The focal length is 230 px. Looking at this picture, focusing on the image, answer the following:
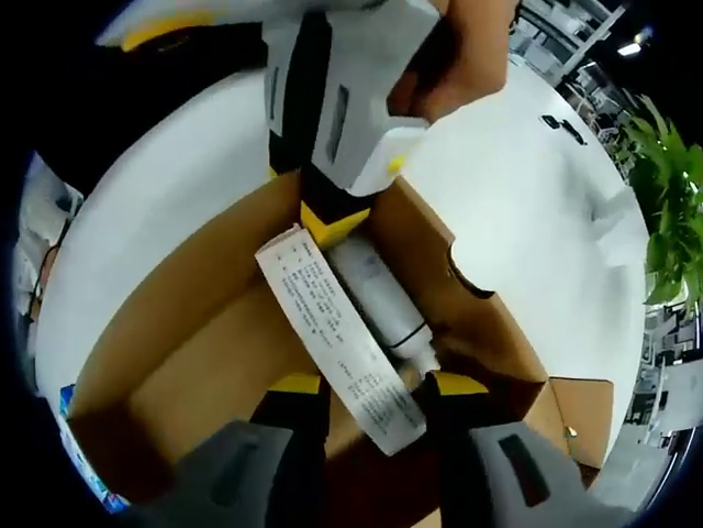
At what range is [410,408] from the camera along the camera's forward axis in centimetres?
10.4

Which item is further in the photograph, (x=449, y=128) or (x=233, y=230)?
(x=449, y=128)

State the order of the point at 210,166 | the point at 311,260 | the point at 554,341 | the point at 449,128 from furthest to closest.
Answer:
1. the point at 449,128
2. the point at 554,341
3. the point at 210,166
4. the point at 311,260

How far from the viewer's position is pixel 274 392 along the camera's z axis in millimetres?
82

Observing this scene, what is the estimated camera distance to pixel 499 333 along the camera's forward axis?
0.097 metres

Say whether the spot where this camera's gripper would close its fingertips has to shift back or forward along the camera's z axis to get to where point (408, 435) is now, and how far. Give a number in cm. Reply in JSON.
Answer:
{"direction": "back", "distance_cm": 2.8}

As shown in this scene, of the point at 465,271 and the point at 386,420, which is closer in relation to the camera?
the point at 386,420

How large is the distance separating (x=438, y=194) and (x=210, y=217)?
21.4cm

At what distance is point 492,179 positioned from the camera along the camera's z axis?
0.789 feet

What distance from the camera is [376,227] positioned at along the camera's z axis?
130mm

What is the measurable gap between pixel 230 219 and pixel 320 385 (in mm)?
85

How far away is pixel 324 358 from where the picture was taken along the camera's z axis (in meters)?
0.102

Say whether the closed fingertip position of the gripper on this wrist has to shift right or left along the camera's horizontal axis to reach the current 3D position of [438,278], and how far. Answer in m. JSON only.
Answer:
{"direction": "right", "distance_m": 0.025}

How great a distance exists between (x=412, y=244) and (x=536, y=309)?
0.199 m

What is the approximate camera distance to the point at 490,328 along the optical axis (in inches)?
3.96

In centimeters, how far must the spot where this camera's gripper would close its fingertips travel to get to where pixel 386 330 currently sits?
2.2

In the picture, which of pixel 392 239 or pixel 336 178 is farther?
pixel 392 239

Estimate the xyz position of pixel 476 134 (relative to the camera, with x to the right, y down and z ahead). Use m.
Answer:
(0.155, -0.190, 0.263)

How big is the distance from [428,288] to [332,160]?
0.280 ft

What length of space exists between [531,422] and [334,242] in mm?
155

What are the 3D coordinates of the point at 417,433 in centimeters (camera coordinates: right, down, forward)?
(2.8, 9.0, 10.1)

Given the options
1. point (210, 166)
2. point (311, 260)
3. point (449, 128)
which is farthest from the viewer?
point (449, 128)

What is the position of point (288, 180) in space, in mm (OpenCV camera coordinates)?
(-35, -39, 95)

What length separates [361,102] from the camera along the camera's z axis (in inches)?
1.89

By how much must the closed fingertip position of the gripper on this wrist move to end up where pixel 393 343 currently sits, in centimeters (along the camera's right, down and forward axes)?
(0.6, -0.8, 1.3)

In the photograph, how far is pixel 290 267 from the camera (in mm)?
113

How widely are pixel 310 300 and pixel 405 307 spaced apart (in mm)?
62
